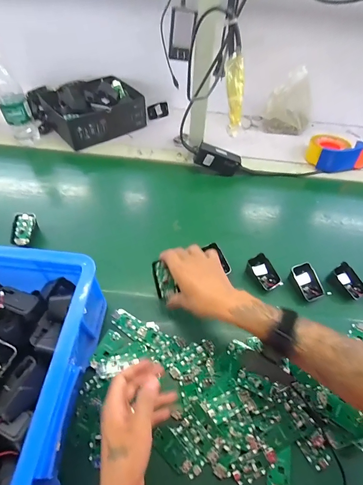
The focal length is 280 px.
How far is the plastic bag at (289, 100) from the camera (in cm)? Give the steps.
Endpoints: (298, 67), (298, 135)
Actual span ~ 19.4 cm
Span in the image = 135 - 67 = 68 px
Distance = focal length * actual span / span in the image = 280 * 19.4 / 68 = 79.9 cm
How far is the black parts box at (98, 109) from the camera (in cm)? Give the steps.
Endpoints: (52, 127), (143, 95)
Actual span ~ 28.0 cm
Span in the image = sqrt((143 - 52)**2 + (127 - 95)**2) = 96 px
Distance = focal length * actual span / span in the image = 280 * 28.0 / 96 = 81.7 cm
